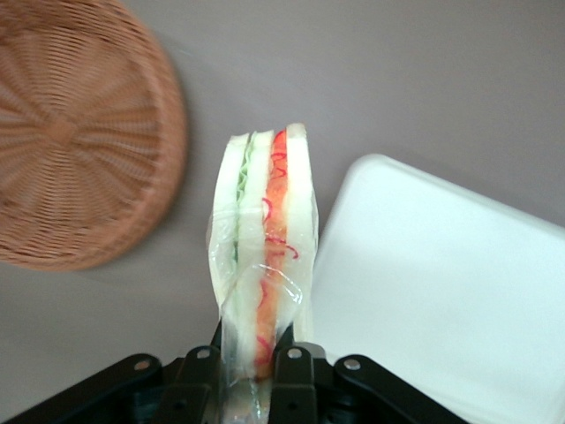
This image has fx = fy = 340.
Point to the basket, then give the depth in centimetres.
(80, 132), 38.3 cm
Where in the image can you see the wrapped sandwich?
(266, 239)
